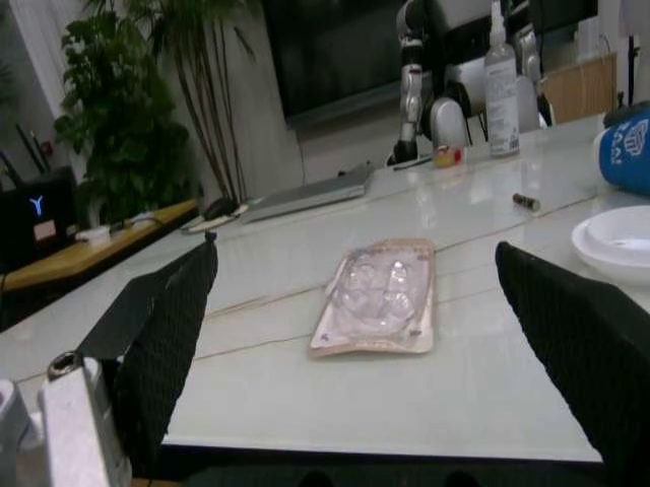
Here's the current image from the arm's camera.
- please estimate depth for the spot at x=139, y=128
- 2.53m
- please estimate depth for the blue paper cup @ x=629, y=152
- 0.35m
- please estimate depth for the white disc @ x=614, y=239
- 0.29m
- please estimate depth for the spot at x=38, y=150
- 2.86m
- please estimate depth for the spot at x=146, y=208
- 2.53m
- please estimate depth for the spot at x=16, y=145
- 2.80m
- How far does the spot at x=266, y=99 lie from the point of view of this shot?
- 2.70m
